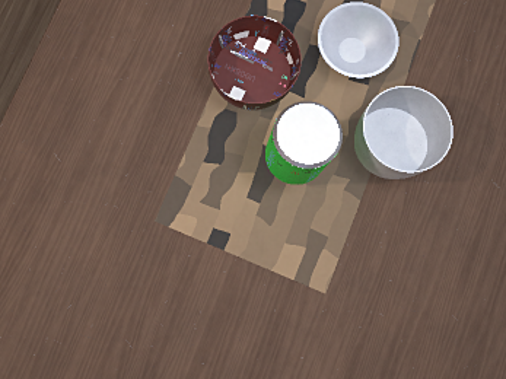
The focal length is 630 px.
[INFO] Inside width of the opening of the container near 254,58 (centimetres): 11
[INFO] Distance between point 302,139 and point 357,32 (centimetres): 21
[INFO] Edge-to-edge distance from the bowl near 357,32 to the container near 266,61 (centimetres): 3
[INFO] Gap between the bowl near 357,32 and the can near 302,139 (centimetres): 7
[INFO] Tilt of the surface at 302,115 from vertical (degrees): 90
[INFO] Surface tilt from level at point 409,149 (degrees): 0
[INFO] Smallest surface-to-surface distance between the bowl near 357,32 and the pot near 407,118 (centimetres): 3
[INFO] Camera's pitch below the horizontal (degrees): 80
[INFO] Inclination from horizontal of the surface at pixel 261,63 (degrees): 0
